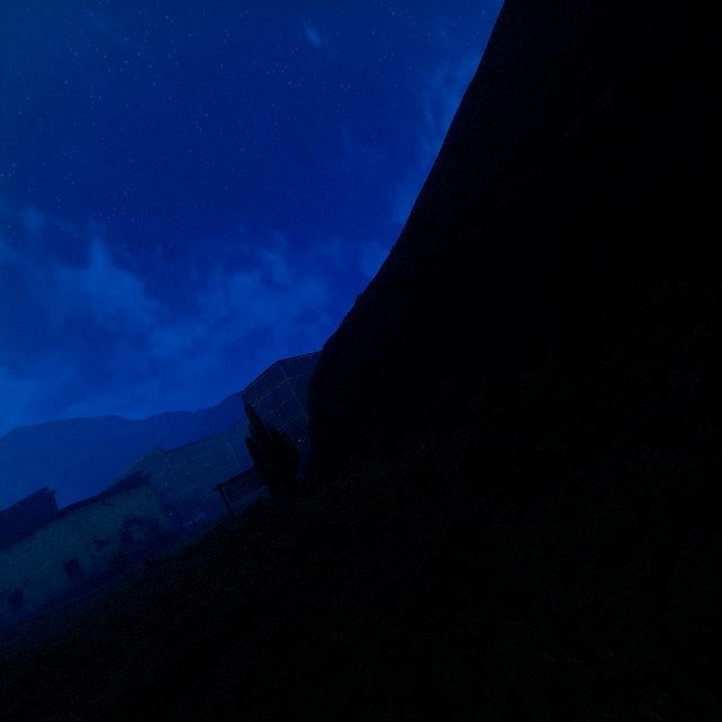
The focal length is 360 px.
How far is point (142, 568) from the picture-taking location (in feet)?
81.1

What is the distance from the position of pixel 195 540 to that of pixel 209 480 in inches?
1518

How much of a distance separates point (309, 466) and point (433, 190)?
1286cm

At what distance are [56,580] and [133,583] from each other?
22412mm

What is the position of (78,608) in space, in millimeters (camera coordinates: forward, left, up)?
(20516, 16060, -14072)

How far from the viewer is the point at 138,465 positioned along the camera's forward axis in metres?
56.2

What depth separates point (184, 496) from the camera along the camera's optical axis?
52844 millimetres

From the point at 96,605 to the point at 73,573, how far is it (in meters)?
22.4

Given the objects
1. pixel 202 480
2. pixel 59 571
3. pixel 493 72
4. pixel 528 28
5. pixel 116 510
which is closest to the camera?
pixel 528 28

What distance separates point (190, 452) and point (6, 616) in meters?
27.0

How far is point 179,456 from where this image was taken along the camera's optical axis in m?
55.6

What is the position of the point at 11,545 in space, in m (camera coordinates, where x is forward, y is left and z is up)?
(32.31, 31.25, -16.51)

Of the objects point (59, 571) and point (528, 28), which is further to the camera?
point (59, 571)

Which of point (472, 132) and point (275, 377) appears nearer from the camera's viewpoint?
point (472, 132)

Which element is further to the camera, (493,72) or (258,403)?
(258,403)

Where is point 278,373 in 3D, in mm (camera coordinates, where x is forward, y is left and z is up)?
(39188, 9001, -1408)

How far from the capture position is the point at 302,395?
128 feet

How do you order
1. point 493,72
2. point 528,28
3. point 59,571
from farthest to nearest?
point 59,571 > point 493,72 > point 528,28

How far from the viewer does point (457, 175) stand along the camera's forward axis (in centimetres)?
1396

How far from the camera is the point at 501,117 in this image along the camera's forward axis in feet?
40.8

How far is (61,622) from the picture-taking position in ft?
61.2

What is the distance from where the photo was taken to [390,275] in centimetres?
1547

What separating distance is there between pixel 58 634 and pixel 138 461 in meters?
47.3
